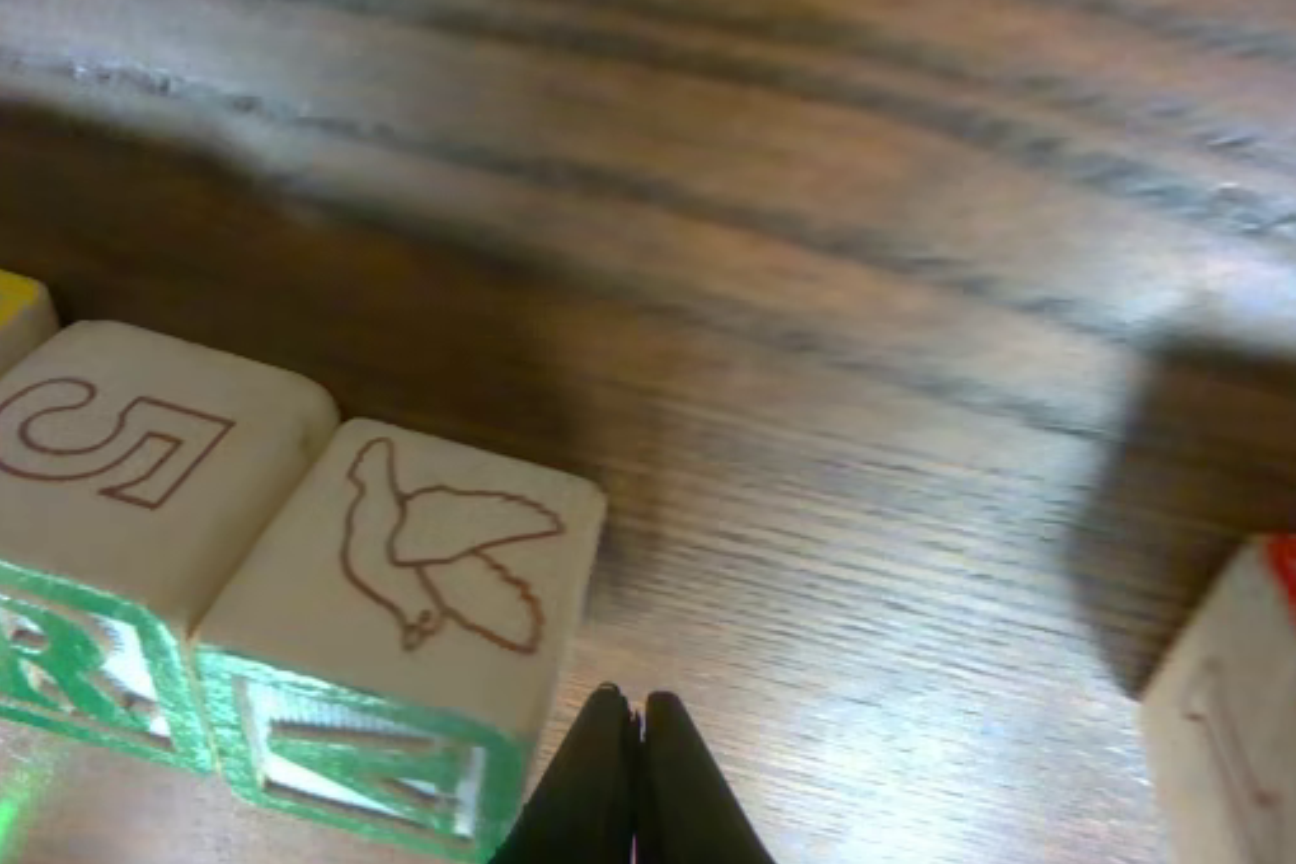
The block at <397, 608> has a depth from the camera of 7.3 cm.
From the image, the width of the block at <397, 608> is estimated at 2.9 cm.
